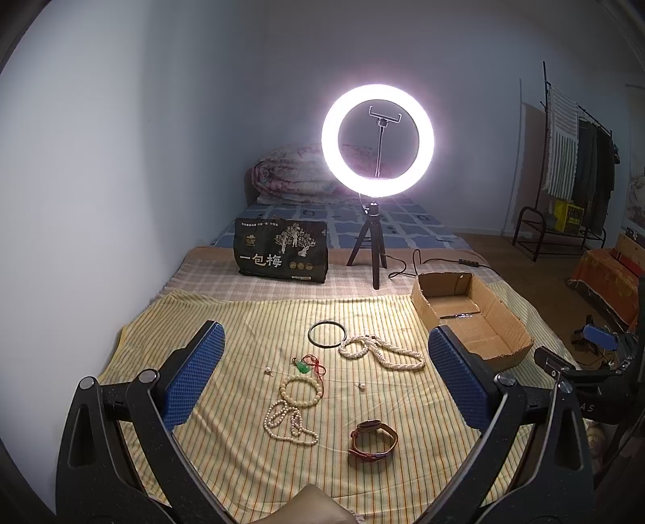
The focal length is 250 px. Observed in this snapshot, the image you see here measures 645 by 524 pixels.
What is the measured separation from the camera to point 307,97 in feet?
4.83

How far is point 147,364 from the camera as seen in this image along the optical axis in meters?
0.32

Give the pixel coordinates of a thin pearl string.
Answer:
(288, 423)

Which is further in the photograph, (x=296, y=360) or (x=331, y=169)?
(x=331, y=169)

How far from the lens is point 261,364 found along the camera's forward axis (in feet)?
1.21

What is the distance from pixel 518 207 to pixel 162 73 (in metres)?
2.67

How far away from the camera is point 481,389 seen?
6.0 cm

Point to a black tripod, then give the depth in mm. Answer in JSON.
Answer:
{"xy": [375, 231], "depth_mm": 592}

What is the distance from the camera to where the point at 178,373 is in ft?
0.22

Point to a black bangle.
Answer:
[327,333]

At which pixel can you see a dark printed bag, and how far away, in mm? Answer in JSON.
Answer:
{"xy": [281, 252], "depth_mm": 595}

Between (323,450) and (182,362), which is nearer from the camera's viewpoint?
(182,362)

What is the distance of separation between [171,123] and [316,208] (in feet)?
2.74

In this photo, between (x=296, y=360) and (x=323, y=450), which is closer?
(x=323, y=450)

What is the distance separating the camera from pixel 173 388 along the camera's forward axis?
2.46 inches

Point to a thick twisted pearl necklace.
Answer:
(383,352)

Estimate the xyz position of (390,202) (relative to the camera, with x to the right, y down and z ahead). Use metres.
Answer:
(0.413, -0.320, 1.465)

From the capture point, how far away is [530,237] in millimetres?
1874

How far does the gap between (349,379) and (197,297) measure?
0.38 m

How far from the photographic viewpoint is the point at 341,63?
1.36 m

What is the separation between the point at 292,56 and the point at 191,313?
1.75 meters

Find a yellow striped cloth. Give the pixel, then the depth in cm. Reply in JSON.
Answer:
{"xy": [242, 323], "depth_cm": 45.9}

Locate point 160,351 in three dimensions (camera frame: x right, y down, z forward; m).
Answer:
(-0.297, 0.177, 0.357)
